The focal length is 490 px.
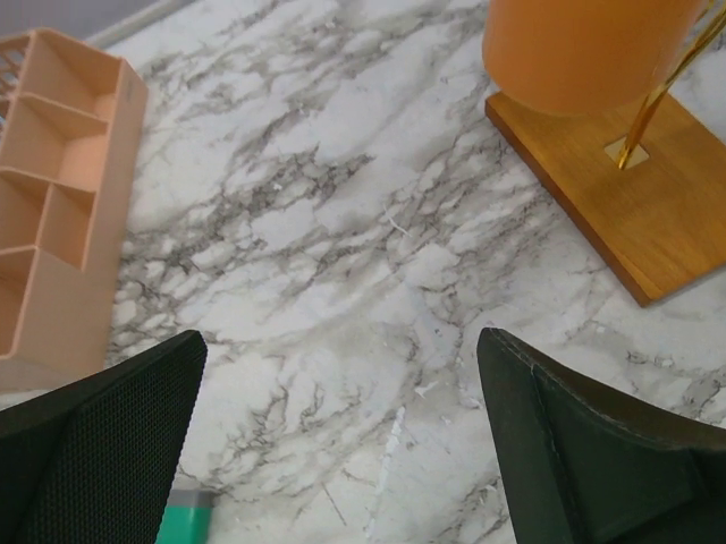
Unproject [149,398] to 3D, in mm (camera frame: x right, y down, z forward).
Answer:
(-48, 28, 109)

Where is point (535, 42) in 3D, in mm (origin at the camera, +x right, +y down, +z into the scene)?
(69, -91, 194)

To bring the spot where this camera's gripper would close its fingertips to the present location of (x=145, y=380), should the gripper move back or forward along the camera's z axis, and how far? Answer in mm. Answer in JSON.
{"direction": "back", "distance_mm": 41}

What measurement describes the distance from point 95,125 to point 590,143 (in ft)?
1.456

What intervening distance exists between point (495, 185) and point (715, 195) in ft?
0.507

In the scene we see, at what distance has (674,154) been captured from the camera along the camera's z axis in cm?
36.4

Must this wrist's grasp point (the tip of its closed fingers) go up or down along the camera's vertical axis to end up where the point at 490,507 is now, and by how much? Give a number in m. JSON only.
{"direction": "down", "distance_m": 0.130}

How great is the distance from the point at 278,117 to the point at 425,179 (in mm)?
166

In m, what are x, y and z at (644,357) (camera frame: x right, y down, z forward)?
(0.192, 0.058, 0.330)

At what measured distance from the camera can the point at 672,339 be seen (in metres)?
0.332

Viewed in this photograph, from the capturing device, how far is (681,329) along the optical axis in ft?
1.093

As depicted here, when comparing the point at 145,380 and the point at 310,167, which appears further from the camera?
the point at 310,167

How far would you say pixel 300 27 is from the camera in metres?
0.530

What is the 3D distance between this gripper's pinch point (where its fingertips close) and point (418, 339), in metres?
0.223

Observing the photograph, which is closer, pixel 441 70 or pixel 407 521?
pixel 407 521

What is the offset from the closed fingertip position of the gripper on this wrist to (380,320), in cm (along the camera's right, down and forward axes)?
(2.0, 1.6, 22.8)

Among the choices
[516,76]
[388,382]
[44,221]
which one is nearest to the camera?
[516,76]

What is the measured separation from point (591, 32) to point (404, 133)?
27.3 cm

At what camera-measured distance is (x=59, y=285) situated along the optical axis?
370mm

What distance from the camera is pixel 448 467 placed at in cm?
32.6

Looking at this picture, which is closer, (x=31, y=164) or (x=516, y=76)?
(x=516, y=76)

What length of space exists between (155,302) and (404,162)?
0.247m

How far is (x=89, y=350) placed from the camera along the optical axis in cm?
39.1

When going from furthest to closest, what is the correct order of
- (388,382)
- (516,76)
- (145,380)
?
(388,382)
(516,76)
(145,380)

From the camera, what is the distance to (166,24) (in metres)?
0.576

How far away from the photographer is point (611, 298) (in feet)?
1.151

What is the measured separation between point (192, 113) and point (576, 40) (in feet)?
1.375
